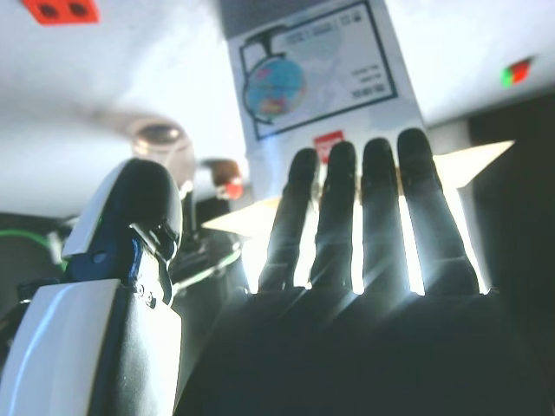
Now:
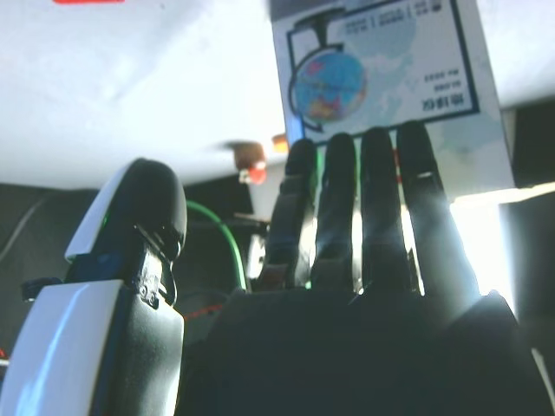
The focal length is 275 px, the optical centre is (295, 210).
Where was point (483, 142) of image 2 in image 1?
[403, 120]
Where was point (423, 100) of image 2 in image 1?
[352, 91]
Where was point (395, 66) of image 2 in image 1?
[328, 66]
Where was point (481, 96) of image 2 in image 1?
[398, 84]
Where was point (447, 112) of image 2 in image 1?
[372, 99]
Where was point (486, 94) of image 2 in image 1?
[401, 82]
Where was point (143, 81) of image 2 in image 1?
[119, 98]
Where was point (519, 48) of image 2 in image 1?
[450, 56]
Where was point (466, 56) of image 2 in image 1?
[383, 54]
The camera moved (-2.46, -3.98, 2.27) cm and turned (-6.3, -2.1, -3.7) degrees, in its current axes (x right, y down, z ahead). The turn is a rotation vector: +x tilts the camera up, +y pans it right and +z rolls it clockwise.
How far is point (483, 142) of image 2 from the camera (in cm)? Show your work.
Same point in image 1: (403, 120)
Lens distortion: too large to triangulate
Depth ≈ 16.4 cm
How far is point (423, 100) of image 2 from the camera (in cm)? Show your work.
Same point in image 1: (352, 91)
Lens distortion: small
Without the rotation = (352, 91) rotated by (6.3, 2.1, 3.7) degrees = (375, 56)
Parallax in x = 375 - 423 = -48 px
Pixels from centre = 375 - 295 = 80 px
Depth = (focal length × move right - pixels from centre × move ahead) / parallax = (275 × (-2.46) - 80 × 2.27) / (-48) = (-676.5 - 181.6) / (-48) = -858.1 / (-48) = 17.9 cm
